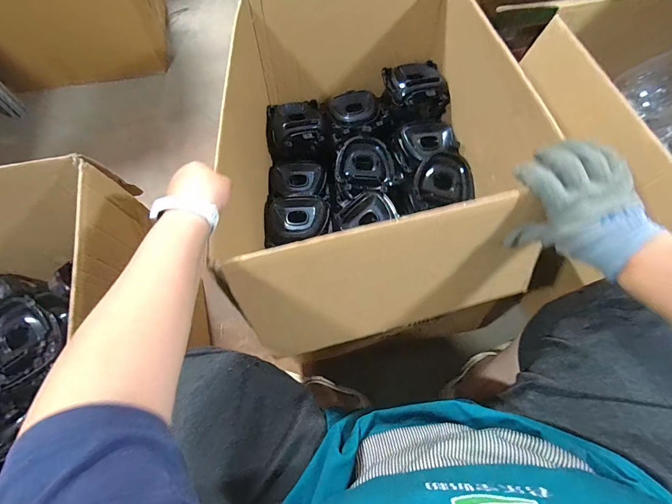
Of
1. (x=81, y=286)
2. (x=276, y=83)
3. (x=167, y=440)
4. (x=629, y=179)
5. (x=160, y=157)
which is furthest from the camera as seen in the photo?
(x=160, y=157)

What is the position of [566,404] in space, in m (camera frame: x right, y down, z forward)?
(0.281, 0.186, 0.430)

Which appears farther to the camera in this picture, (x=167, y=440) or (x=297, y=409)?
(x=297, y=409)

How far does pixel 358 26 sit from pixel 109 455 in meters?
0.870

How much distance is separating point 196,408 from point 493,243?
43.1 cm

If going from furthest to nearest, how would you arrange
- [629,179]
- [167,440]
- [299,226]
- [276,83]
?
[276,83], [299,226], [629,179], [167,440]

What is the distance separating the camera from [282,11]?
0.704 metres

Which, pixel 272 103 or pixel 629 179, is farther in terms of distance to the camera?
pixel 272 103

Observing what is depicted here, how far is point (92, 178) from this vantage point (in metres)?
0.509

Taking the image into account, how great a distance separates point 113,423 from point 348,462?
28.4 centimetres

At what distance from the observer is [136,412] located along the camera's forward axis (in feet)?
0.823

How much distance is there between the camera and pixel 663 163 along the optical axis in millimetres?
498

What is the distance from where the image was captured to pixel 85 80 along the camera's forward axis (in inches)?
48.25

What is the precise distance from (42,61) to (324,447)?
1.442 meters

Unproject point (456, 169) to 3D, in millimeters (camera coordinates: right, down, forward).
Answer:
(252, -171, 729)

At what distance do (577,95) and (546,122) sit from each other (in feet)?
0.662

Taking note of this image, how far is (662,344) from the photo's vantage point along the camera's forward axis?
15.90 inches

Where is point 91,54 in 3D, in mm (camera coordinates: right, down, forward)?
(-794, -642, 1120)

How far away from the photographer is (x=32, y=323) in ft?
1.891

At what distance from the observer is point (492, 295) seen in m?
0.552

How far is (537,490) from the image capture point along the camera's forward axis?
274 millimetres

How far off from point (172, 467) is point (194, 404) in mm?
190

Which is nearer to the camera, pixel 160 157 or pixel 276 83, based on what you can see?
pixel 276 83
